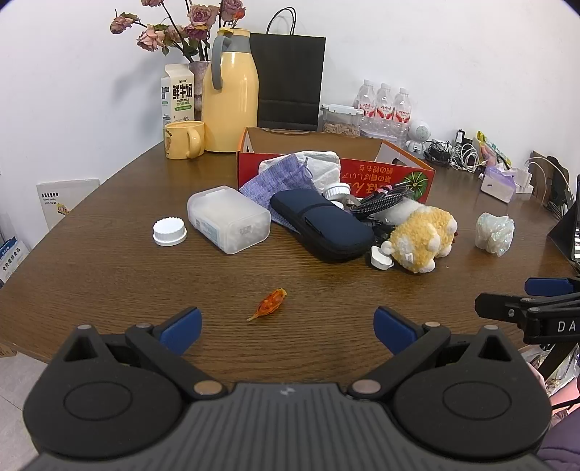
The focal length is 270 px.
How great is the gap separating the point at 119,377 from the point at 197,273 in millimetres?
203

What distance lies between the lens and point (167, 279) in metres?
0.241

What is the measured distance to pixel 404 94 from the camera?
73.1 cm

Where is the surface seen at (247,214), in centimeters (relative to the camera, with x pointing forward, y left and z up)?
(28.1, 4.3, 2.9)

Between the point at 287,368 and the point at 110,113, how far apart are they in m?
1.006

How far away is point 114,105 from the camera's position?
0.721 m

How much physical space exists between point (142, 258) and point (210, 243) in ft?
0.260

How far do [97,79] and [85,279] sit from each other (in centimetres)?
89.2

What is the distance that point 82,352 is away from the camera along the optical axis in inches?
2.77

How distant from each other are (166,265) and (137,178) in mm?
300

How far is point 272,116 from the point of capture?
69.9cm

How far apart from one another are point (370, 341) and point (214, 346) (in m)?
0.123

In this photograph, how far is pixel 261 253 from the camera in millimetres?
288

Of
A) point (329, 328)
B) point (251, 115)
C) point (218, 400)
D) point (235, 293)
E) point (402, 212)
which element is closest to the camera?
point (218, 400)

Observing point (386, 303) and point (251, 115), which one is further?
point (251, 115)

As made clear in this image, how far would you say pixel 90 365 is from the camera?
5.6 cm

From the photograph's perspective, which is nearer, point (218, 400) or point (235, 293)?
point (218, 400)

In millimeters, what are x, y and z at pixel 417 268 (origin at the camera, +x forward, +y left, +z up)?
(264, -138, -28)

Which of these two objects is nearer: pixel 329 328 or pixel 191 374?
pixel 191 374

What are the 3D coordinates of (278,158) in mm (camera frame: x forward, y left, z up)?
(361, 13, 116)

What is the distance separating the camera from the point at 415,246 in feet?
0.842

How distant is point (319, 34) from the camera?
2.143 feet

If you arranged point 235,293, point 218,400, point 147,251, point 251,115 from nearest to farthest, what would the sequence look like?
point 218,400
point 235,293
point 147,251
point 251,115
